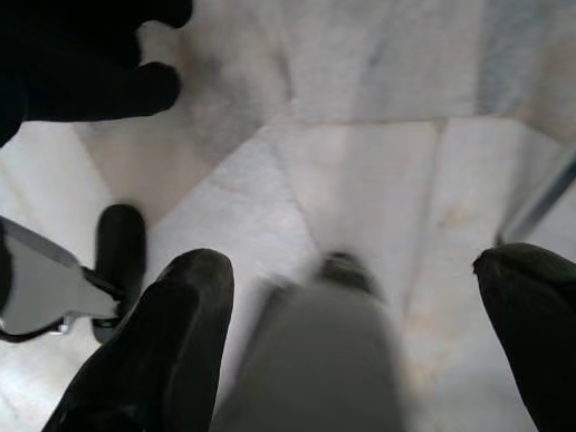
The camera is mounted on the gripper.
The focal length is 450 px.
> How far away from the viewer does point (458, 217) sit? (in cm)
Point (458, 217) sits about 59.4 cm away.
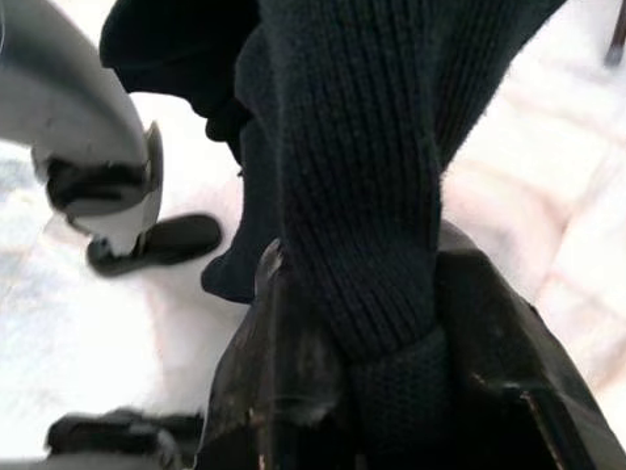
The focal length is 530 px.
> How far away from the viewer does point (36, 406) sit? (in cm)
Point (36, 406) sits about 72.8 cm away.
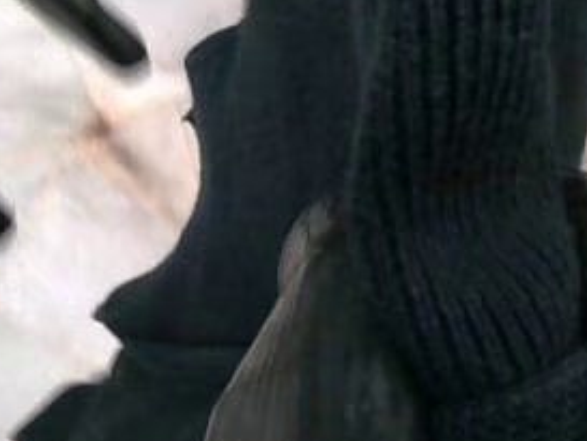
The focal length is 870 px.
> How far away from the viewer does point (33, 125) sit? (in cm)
Point (33, 125) sits about 110.4 cm away.
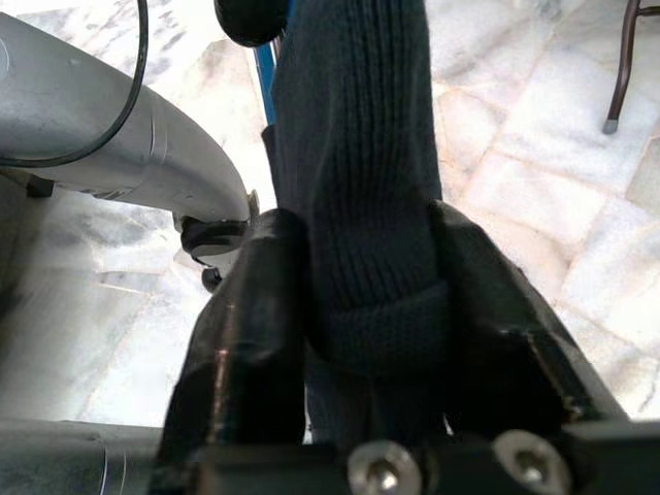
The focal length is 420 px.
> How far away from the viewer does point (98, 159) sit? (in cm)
Point (98, 159) sits about 28.4 cm away.
